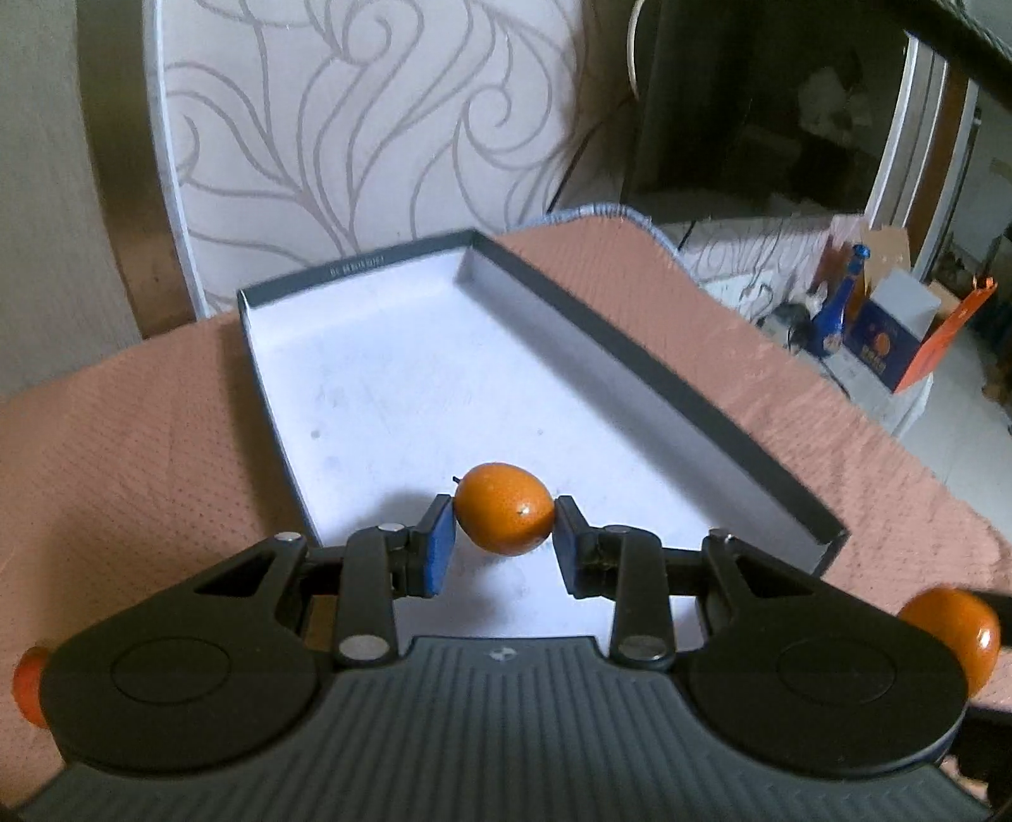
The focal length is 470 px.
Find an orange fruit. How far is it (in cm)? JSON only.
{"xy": [504, 506], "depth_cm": 14.0}
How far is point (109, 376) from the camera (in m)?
0.249
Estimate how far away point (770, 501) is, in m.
0.186
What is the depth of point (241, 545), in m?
0.180
